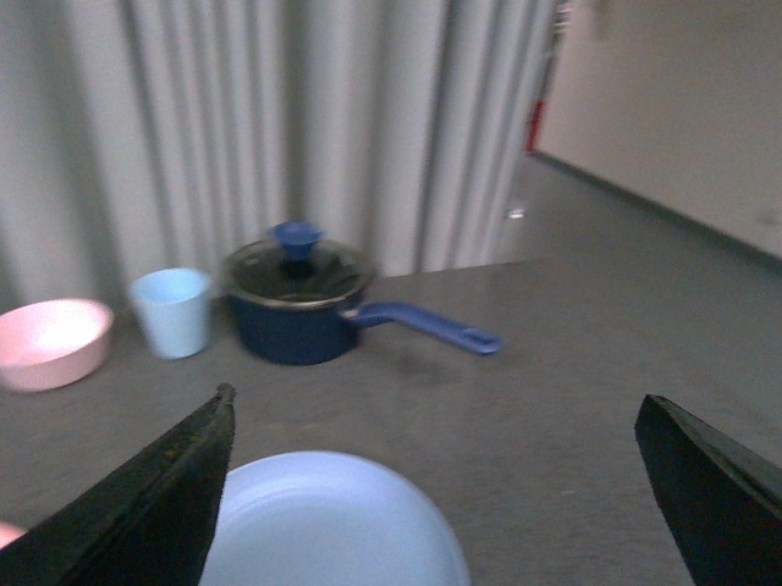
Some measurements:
how much do we shift the wrist sideways to center the fingers on the light blue plate seen at [331, 519]
Round it. Answer: Left 6 cm
Given the gripper's current pointing direction, how far ahead of the fingertips is the light blue plate seen at [331, 519]? Round it. Answer: 18 cm
In the tool frame, what's the up-or-down component of the offset to the light blue plate seen at [331, 519] from the tool axis? Round it. Answer: Down 28 cm
